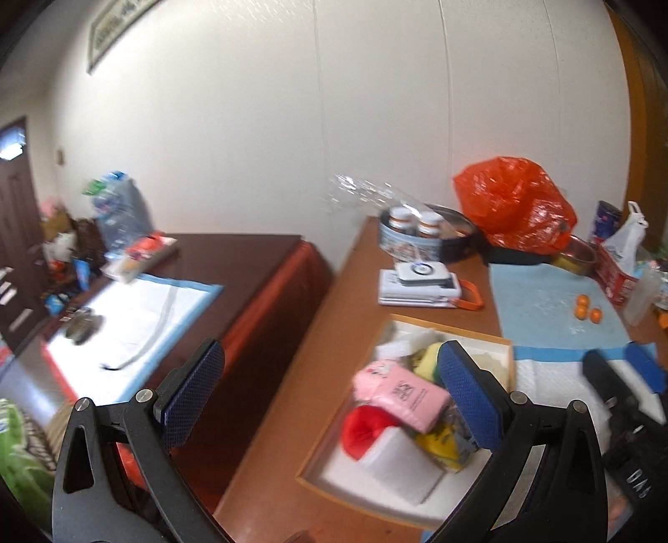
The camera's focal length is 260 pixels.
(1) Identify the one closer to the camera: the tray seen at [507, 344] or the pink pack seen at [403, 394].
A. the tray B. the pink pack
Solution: B
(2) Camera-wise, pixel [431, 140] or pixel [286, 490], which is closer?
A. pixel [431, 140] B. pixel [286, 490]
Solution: B
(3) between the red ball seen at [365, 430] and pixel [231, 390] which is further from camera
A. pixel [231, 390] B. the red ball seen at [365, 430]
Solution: A
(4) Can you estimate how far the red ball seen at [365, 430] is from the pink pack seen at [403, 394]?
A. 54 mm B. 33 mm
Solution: A
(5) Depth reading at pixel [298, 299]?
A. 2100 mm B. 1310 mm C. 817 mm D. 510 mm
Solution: C
